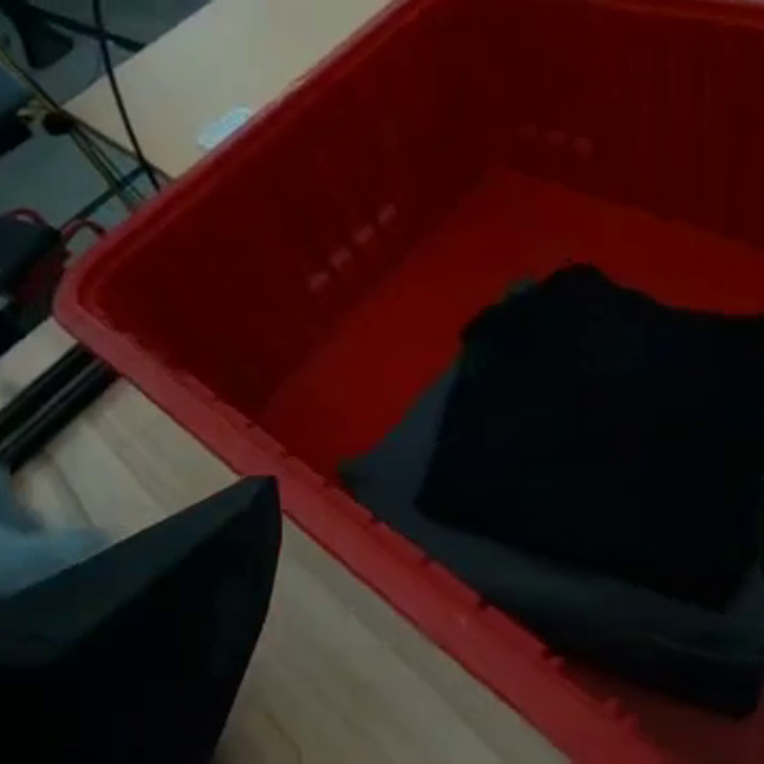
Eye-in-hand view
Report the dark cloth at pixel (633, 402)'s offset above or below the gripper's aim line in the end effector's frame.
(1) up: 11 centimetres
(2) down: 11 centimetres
(2)

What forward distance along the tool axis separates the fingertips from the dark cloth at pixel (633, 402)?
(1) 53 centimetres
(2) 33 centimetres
(2)

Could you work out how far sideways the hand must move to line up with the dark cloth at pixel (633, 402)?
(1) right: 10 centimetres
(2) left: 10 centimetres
(1)

